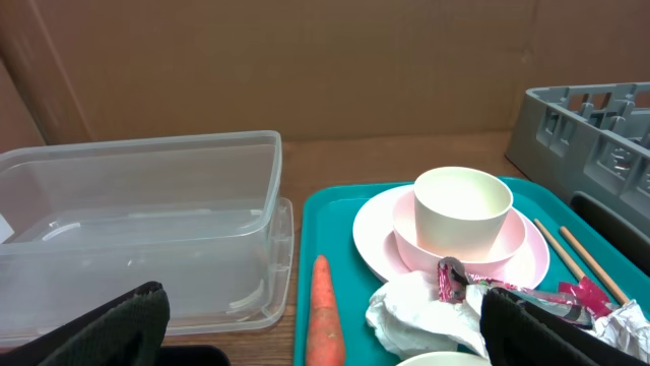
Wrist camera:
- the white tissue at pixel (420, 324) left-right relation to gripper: right
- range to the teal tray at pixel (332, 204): 0.426 metres
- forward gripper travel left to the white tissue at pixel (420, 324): 0.081 metres
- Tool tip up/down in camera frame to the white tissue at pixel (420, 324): down
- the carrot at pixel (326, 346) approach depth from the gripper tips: 0.083 metres
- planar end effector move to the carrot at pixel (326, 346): 0.001 metres to the right, 0.127 metres down
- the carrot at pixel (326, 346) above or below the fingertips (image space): below
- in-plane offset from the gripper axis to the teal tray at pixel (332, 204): 0.008 metres to the right, 0.139 metres down
